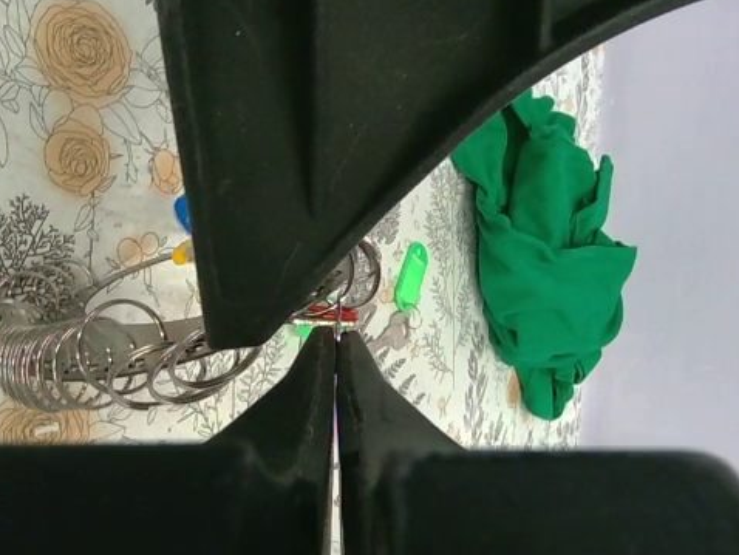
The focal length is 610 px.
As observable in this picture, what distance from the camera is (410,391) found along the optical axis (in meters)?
0.41

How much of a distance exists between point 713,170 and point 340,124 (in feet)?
2.10

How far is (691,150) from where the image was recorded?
0.64 metres

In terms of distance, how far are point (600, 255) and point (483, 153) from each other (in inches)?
5.01

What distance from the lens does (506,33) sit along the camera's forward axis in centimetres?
10.1

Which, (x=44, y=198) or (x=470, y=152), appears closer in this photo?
(x=44, y=198)

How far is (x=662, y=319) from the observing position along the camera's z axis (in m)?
0.66

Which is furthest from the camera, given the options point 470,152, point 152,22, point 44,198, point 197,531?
point 470,152

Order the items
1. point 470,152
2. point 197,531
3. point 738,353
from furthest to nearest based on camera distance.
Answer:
point 738,353 → point 470,152 → point 197,531

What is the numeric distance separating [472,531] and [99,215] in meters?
0.23

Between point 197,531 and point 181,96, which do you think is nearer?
point 197,531

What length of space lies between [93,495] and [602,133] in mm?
735

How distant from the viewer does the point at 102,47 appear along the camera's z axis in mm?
227

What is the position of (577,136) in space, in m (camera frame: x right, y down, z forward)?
(0.213, -0.145, 0.629)

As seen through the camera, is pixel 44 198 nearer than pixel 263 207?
No

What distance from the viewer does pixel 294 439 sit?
80 millimetres

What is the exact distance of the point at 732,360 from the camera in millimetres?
620

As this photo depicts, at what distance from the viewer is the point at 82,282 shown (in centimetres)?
22.8

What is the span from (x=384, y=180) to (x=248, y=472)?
0.272 ft

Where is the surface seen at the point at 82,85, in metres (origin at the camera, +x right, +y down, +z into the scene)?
(-0.109, -0.073, 0.222)

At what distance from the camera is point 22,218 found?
0.21 m

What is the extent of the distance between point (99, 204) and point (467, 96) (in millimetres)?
175

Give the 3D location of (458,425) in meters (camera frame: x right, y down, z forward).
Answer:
(0.067, 0.113, 0.466)
